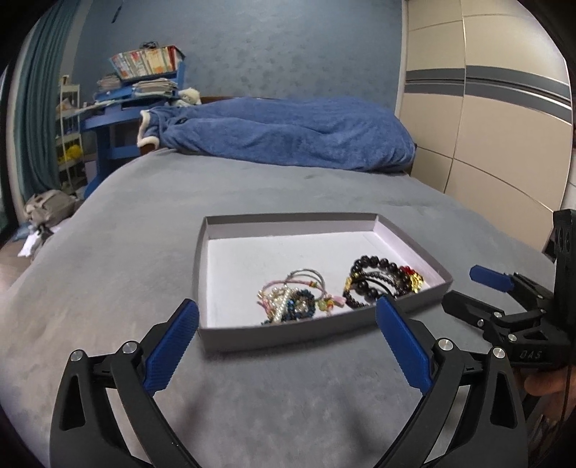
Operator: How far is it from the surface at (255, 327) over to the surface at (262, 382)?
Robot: about 4.7 centimeters
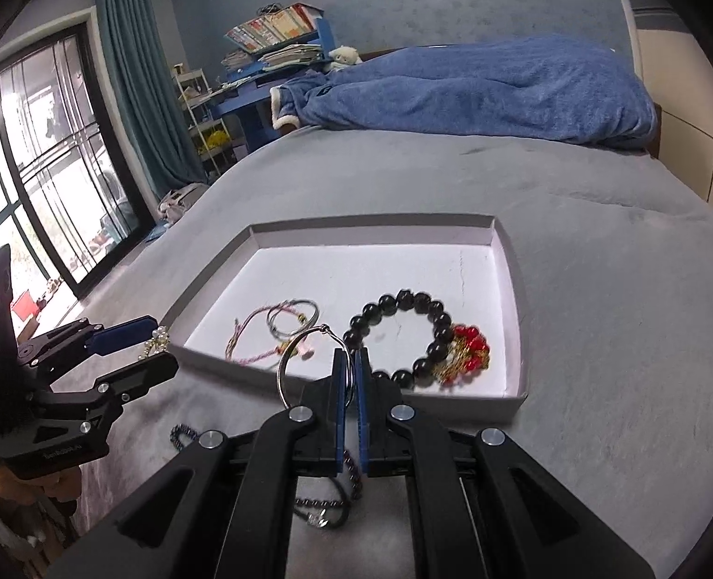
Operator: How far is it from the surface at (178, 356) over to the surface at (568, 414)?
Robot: about 30.9 centimeters
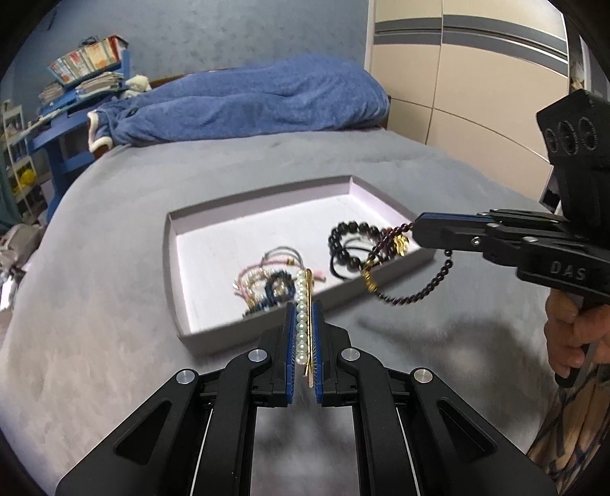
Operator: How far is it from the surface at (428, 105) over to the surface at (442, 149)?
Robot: about 32.8 centimeters
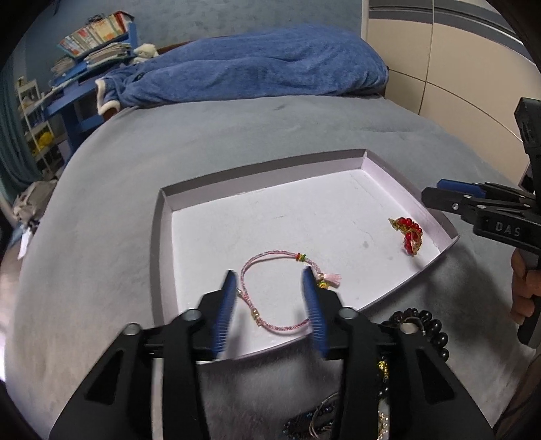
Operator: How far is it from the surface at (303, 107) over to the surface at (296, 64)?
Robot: about 42.1 centimeters
